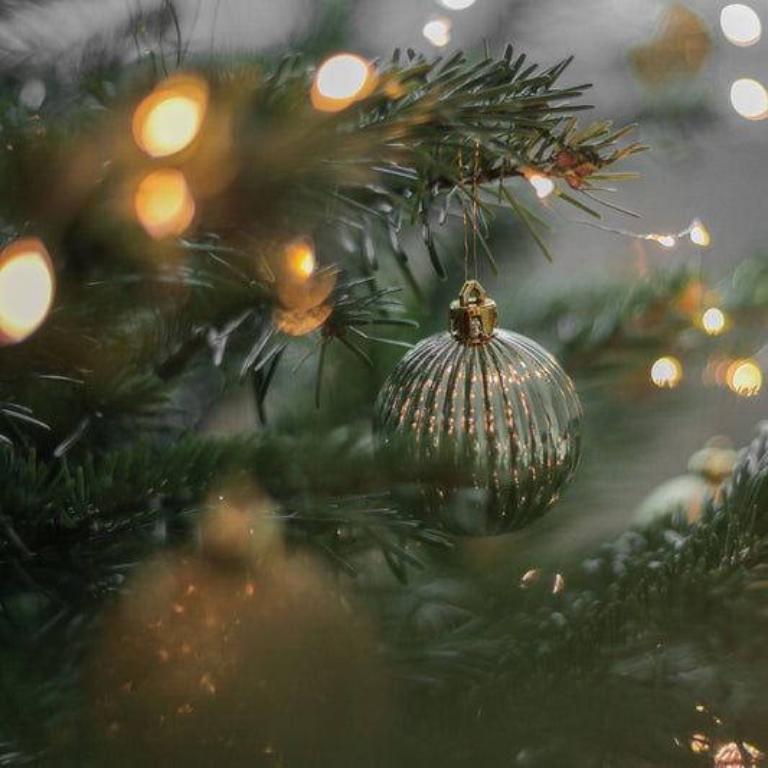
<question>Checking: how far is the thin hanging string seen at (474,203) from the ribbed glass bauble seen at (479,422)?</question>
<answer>65 millimetres.</answer>
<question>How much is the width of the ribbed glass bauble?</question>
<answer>59 millimetres.</answer>
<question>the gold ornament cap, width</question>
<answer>14 millimetres.</answer>
